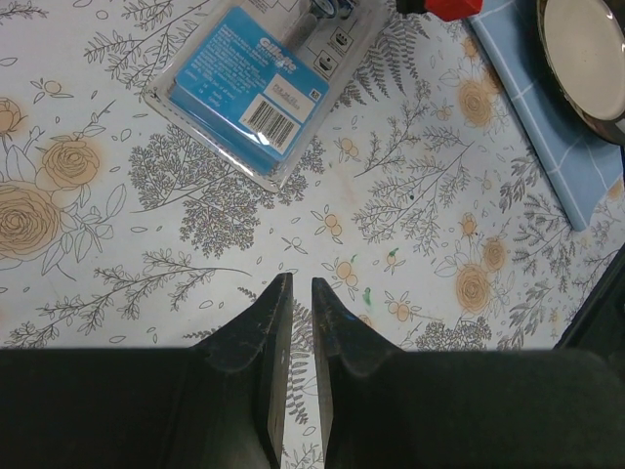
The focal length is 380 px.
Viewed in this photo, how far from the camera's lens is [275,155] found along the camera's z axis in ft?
0.79

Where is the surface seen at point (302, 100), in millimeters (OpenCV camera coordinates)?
(-2, -91, 253)

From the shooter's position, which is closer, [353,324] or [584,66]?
[353,324]

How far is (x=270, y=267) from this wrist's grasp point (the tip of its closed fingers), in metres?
0.11

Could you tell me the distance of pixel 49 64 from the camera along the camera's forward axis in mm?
213

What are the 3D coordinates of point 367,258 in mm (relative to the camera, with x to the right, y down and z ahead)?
(47, 15, 286)

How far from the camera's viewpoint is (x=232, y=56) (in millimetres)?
236

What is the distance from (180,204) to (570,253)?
1.264 ft

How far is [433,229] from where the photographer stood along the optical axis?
1.037 feet

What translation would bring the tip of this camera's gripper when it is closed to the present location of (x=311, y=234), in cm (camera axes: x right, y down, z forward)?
(0.6, -2.0, 11.9)

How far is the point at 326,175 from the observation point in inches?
10.99

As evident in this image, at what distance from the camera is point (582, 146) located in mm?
415

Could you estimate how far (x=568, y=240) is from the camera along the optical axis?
0.39 m

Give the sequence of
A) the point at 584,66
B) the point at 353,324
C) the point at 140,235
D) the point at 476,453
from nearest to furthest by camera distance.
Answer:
the point at 476,453 → the point at 353,324 → the point at 140,235 → the point at 584,66

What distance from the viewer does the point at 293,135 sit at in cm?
24.8

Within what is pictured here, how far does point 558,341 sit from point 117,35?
1.458 ft

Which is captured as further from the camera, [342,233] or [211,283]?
[342,233]

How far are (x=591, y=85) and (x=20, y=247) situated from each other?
54.7 cm

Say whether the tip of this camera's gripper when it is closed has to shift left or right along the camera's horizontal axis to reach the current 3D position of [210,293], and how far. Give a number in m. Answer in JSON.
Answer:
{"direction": "left", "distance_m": 0.057}

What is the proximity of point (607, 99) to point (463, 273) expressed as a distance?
29.9cm

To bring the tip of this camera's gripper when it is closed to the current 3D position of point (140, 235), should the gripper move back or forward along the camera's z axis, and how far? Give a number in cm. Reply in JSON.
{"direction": "forward", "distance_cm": 7.3}

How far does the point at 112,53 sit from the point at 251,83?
0.08 meters

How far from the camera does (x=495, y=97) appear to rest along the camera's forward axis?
368mm

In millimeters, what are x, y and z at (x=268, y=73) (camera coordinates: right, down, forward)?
(-24, -105, 245)

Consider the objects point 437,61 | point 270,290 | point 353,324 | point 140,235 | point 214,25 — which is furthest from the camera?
point 437,61

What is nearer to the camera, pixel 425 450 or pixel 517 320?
pixel 425 450

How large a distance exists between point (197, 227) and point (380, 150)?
0.508 feet
